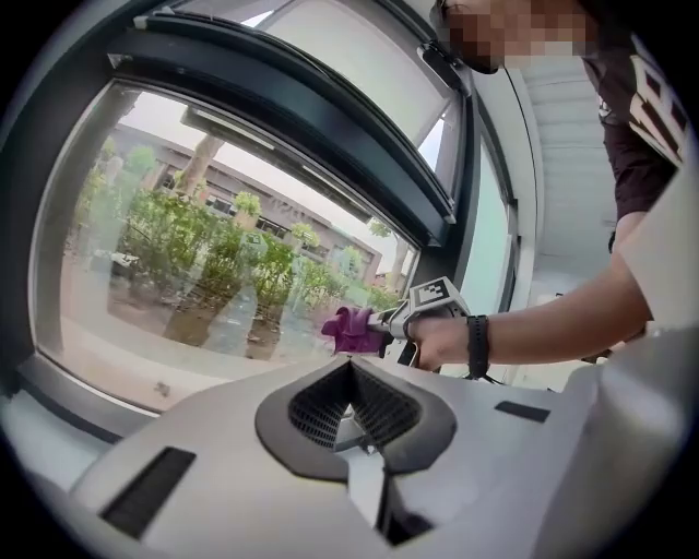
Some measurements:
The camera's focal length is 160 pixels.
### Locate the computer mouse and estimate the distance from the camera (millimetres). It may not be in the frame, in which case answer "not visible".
not visible

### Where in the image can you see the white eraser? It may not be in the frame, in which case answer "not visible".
not visible

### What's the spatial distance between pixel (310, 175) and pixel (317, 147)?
63 mm

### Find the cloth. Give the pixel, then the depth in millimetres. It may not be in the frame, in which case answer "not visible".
(350, 329), 326 mm

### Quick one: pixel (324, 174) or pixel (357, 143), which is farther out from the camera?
pixel (324, 174)

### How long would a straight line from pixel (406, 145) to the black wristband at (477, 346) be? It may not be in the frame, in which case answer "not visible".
344 mm

